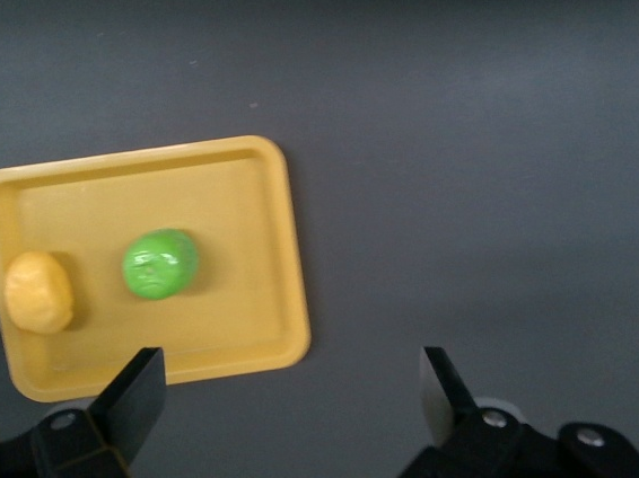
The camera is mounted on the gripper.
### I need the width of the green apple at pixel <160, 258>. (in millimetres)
Around 80 millimetres

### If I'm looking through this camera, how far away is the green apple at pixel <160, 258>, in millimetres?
Around 448 millimetres

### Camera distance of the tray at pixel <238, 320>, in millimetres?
Around 517 millimetres

